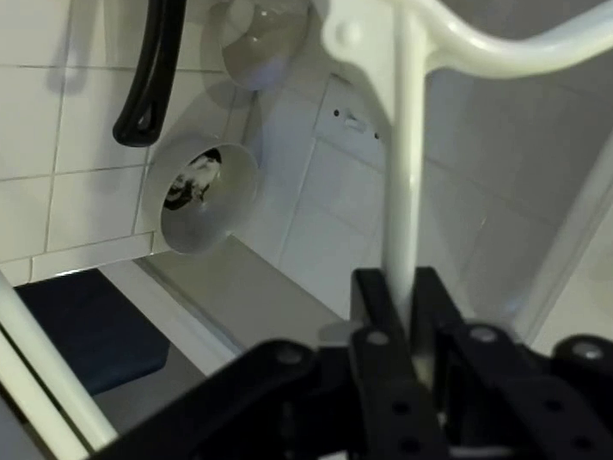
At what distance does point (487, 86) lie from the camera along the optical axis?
0.590 meters

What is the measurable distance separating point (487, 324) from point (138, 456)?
0.248ft

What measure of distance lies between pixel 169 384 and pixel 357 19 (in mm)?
2531

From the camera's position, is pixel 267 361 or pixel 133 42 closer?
pixel 267 361

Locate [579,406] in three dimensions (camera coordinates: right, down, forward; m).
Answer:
(0.042, 0.027, 0.099)

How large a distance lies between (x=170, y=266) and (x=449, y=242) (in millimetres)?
484

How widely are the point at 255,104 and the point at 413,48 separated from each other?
652 mm

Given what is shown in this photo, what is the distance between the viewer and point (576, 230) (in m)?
0.249

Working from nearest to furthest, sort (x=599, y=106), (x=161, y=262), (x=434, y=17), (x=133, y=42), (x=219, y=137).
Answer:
(x=434, y=17) < (x=599, y=106) < (x=133, y=42) < (x=219, y=137) < (x=161, y=262)

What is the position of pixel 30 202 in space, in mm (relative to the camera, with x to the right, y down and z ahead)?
(-281, -28, 632)

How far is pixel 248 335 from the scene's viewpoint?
87.7 centimetres

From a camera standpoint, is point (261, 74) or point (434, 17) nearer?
point (434, 17)

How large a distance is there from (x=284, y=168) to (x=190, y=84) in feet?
0.501

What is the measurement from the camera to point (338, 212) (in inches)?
28.72

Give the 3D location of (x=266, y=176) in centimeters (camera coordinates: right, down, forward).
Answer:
(-5.1, -6.7, 79.7)

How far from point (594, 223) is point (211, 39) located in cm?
49.9

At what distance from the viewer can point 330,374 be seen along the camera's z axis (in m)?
0.124

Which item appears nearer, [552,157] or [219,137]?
[552,157]

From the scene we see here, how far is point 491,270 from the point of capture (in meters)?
0.620

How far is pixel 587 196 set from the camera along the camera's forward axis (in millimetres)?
245

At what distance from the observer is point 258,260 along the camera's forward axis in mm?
835

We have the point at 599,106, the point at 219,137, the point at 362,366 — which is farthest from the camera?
the point at 219,137

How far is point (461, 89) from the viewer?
0.606 metres
